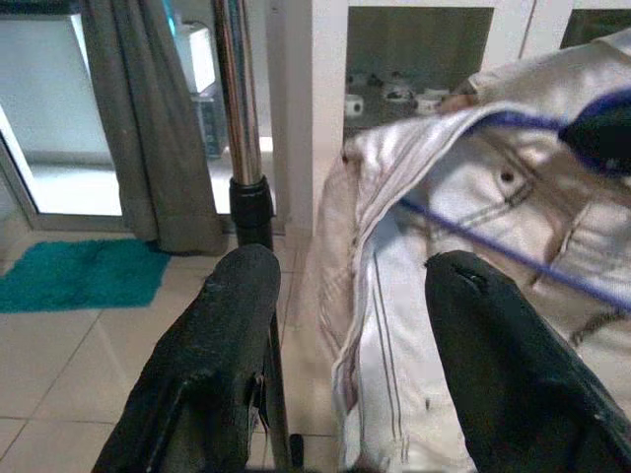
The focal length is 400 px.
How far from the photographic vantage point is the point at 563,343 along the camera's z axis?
6.6 centimetres

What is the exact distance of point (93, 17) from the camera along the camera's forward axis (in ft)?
2.819

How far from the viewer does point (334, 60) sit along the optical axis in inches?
28.64

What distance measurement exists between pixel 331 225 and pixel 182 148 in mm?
846

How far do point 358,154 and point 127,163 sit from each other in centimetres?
94.3

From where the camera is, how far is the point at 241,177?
292 mm

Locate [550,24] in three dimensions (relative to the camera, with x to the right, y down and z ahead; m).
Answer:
(0.409, -0.375, 0.705)

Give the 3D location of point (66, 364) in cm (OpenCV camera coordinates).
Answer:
(-62.5, 31.8, 97.5)

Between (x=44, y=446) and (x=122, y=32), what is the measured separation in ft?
2.977

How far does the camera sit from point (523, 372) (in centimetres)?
6.1

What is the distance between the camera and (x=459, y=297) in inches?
3.19

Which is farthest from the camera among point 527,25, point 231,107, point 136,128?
point 136,128

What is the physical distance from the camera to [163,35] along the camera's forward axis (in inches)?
35.03

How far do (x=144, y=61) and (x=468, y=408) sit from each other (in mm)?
1027

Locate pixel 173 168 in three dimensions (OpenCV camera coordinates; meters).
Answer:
(-0.396, -0.178, 1.073)

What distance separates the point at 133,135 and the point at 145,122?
5.0 centimetres

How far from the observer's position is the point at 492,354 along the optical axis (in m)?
0.067

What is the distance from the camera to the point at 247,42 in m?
0.243

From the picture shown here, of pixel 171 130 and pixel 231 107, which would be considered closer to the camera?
pixel 231 107

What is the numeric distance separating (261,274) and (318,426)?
899mm

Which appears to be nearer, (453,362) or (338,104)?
(453,362)

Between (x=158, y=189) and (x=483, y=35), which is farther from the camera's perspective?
(x=158, y=189)

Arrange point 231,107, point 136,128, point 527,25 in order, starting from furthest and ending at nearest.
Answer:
1. point 136,128
2. point 527,25
3. point 231,107
